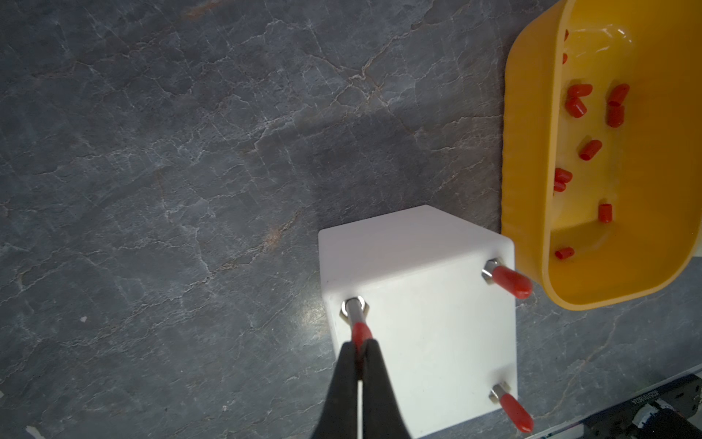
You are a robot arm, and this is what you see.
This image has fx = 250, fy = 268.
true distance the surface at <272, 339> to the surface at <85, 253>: 6.5 inches
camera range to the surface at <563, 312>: 11.7 inches
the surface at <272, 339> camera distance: 9.4 inches
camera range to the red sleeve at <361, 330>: 4.0 inches
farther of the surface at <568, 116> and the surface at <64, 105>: the surface at <568, 116>
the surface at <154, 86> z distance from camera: 7.2 inches
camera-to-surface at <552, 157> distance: 7.1 inches
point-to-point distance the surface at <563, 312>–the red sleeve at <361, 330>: 12.8 inches
